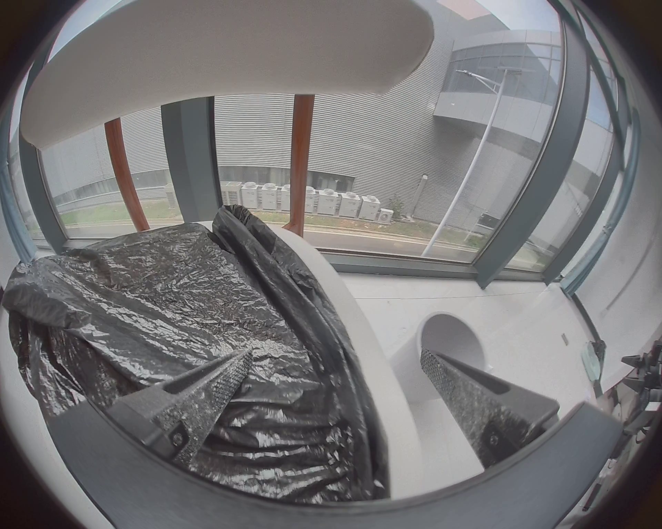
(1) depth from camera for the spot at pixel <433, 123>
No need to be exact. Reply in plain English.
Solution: 0.46 m.
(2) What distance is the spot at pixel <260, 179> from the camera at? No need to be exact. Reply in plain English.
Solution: Roughly 0.56 m.
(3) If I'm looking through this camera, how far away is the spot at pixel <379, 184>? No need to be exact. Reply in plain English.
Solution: 0.62 m from the camera.
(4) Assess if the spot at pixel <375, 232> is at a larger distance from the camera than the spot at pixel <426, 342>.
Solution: yes
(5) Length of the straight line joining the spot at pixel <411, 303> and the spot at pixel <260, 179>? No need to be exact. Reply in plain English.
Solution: Straight line: 0.79 m.
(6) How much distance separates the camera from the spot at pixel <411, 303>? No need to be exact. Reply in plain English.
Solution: It's about 0.75 m away.
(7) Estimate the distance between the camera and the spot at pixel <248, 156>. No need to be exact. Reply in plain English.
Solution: It's roughly 0.50 m from the lens.
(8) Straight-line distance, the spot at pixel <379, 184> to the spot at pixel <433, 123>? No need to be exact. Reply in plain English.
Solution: About 0.30 m, straight-line.
